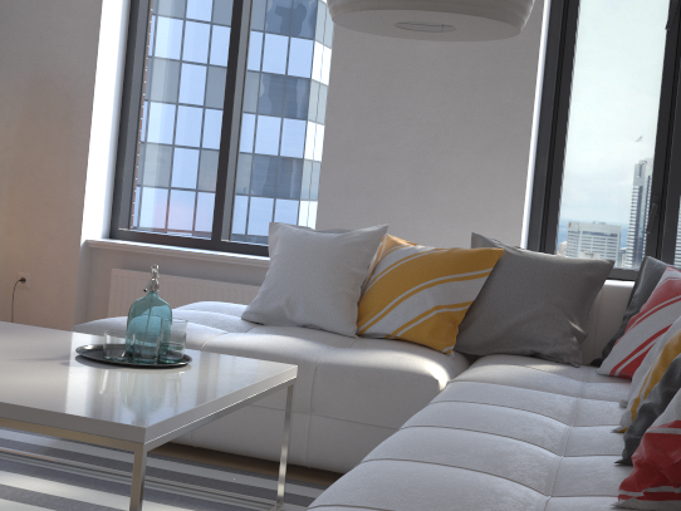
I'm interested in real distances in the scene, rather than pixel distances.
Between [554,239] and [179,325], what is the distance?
306 centimetres

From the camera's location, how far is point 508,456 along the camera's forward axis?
8.07ft

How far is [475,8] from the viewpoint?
2965mm

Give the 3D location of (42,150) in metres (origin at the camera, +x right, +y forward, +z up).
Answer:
(-1.63, 5.97, 0.58)

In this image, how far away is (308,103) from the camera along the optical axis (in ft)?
19.9

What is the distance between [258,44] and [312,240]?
2.03m

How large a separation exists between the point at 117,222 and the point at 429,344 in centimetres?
269

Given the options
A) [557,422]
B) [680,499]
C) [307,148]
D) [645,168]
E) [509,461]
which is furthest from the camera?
[307,148]

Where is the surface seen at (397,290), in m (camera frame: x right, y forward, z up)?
(0.21, 4.26, -0.13)

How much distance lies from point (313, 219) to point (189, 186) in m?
0.75

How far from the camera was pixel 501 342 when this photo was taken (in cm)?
421

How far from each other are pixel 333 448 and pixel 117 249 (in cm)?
263

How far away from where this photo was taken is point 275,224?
4.72 m

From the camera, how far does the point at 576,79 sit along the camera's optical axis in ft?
18.8

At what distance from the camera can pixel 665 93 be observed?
220 inches

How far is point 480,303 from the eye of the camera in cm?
425

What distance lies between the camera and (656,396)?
100 inches

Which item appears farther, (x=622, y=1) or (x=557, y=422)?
(x=622, y=1)

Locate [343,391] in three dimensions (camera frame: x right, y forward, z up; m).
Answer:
(0.01, 3.67, -0.44)

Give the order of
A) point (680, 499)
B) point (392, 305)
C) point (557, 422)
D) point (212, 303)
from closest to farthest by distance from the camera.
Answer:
point (680, 499) → point (557, 422) → point (392, 305) → point (212, 303)

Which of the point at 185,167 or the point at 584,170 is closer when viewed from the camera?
the point at 584,170

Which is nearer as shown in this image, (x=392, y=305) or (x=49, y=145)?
(x=392, y=305)

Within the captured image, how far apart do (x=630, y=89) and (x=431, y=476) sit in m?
3.90
